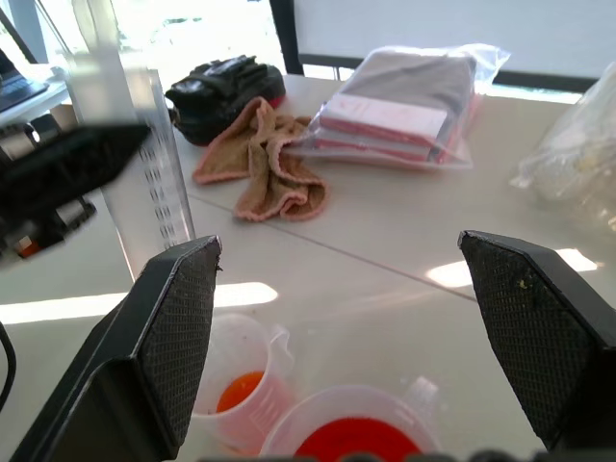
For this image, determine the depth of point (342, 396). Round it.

22 cm

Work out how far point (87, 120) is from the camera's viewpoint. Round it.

18 cm

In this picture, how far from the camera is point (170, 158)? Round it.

21 cm

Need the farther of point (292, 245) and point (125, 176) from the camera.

point (292, 245)

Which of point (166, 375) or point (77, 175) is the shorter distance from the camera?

point (166, 375)

